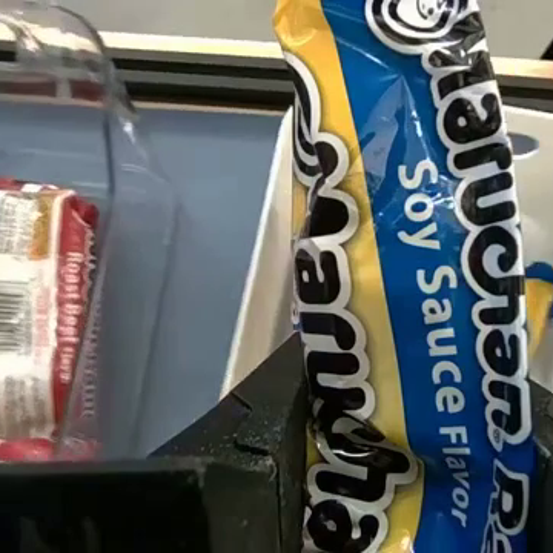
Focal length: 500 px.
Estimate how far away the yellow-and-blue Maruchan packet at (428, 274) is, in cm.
7.0
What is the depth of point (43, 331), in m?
0.211
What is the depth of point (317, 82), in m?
0.071
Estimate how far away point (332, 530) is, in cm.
7.6
